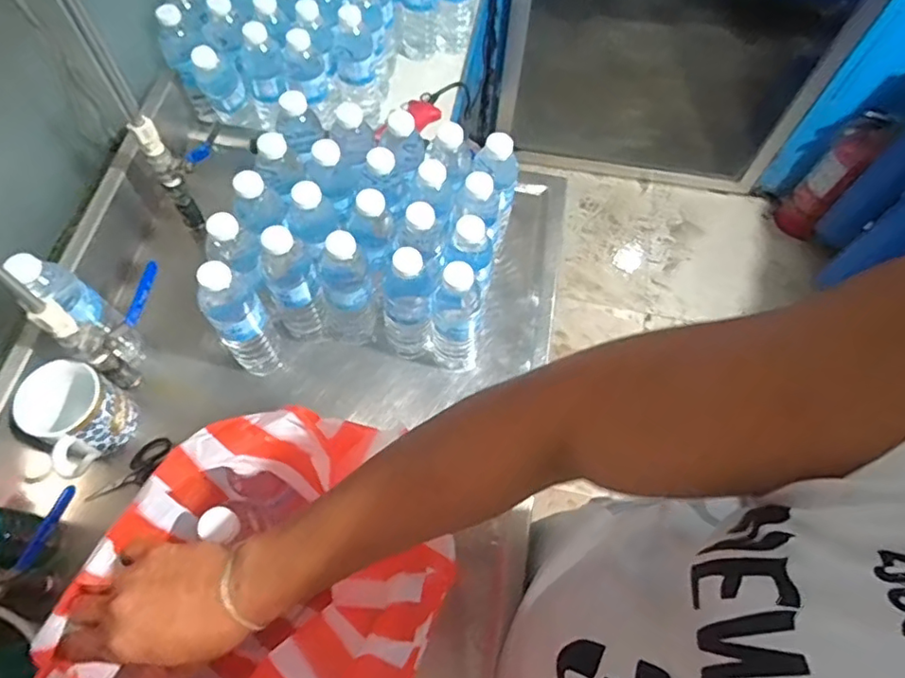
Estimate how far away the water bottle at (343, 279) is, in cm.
72.2
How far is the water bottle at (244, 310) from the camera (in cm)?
69.9
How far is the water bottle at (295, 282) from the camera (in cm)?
71.1
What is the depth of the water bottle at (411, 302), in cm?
72.6
